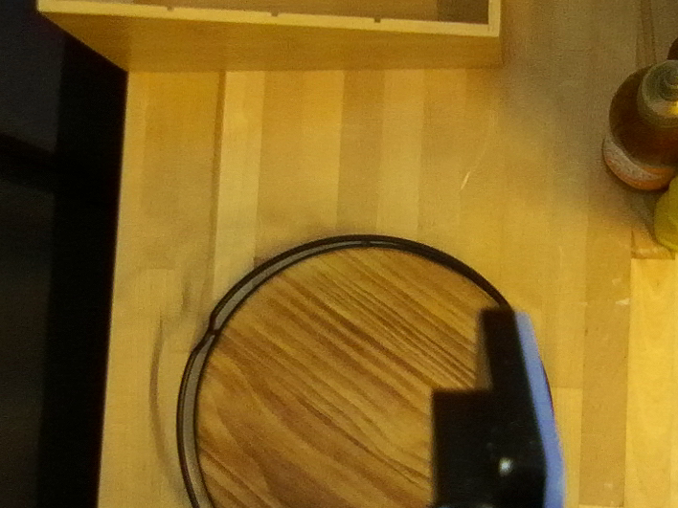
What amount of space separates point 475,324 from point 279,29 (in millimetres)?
221

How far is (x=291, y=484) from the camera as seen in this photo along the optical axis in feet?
2.136

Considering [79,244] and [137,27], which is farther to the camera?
[79,244]

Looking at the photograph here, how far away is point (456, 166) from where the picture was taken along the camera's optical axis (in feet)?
2.220

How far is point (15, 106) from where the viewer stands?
2.926ft

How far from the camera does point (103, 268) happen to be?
101.5cm

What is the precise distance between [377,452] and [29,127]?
469 mm

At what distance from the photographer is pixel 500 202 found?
0.668 metres

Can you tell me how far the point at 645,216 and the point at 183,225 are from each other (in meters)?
0.315

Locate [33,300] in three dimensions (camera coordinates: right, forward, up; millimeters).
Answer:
(-269, 904, -42)

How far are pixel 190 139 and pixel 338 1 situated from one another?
5.56 inches

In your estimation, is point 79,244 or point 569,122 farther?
point 79,244

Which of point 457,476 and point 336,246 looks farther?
point 336,246

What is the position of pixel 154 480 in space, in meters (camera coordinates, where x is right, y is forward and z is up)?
(-0.126, 0.696, -0.156)

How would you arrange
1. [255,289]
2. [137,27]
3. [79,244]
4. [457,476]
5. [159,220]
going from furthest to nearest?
[79,244] > [159,220] > [255,289] > [137,27] > [457,476]

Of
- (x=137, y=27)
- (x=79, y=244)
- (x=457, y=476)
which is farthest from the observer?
(x=79, y=244)

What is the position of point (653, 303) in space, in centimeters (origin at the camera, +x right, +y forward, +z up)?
(20.4, 64.1, -3.2)

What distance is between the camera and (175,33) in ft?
2.081

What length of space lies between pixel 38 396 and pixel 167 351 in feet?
0.848

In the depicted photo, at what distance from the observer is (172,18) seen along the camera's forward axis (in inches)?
23.77

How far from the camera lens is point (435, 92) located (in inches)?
26.95

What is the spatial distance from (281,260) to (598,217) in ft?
0.695

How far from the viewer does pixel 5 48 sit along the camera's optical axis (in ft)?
2.866
